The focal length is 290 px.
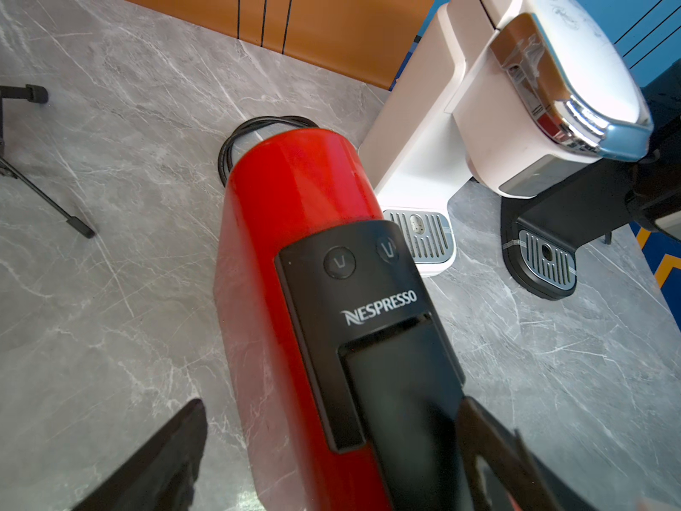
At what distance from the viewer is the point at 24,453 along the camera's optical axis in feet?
0.65

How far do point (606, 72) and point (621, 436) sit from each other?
0.43 meters

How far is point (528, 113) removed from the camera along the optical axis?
0.641ft

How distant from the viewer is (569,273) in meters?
0.44

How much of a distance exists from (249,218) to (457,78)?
21.2 centimetres

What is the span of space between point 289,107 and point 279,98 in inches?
0.76

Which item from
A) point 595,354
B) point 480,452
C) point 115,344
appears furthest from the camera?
point 595,354

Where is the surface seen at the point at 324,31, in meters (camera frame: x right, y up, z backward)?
(-0.027, 0.337, -0.454)

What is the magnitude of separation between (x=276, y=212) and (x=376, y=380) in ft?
0.25

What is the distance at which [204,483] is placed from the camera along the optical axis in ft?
0.74

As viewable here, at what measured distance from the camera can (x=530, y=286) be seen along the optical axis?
42.1 cm

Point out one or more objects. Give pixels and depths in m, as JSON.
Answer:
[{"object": "red coffee machine", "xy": [287, 199], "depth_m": 0.128}, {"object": "white machine", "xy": [442, 132], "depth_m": 0.282}]

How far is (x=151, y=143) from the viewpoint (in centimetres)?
31.8

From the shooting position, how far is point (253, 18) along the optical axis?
0.43m

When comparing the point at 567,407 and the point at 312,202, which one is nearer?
the point at 312,202

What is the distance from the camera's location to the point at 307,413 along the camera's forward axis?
0.11 m

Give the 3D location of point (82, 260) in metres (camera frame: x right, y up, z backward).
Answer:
(-0.235, -0.004, -0.253)

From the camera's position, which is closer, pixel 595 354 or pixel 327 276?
pixel 327 276
